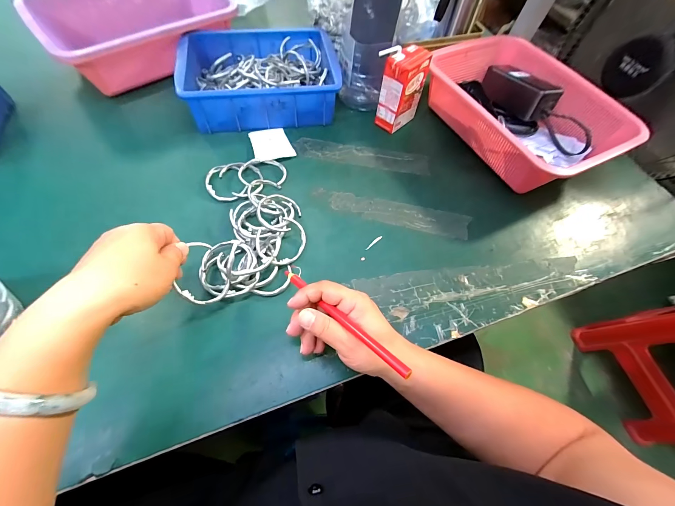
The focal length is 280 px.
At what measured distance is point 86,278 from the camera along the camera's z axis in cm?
19.5

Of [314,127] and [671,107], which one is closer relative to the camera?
[314,127]

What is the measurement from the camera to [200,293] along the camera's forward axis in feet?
1.10

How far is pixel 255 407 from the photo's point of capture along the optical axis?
11.20 inches

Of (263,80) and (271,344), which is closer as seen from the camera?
(271,344)

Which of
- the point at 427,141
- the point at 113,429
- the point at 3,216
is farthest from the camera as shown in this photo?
the point at 427,141

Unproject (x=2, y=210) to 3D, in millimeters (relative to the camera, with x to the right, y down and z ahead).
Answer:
(-418, -53, 355)

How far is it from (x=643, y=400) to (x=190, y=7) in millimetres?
1650

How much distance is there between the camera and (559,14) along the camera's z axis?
1.28 meters

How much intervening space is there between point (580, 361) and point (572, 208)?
967 mm

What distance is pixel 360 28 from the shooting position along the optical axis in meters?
0.45

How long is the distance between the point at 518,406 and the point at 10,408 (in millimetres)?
383

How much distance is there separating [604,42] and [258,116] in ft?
2.07

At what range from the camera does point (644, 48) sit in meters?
0.45

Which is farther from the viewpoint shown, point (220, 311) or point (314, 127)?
point (314, 127)

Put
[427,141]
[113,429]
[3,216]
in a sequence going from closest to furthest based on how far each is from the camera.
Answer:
[113,429], [3,216], [427,141]

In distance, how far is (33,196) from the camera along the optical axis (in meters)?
0.37

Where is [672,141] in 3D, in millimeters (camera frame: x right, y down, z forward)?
(616, -205, 521)

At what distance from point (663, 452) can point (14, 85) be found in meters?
1.94

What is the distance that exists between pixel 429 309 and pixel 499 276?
0.365 ft

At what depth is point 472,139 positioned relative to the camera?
455 mm

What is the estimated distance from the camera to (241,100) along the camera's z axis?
42.5 centimetres

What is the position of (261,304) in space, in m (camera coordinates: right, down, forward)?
(-0.088, 0.061, 0.332)
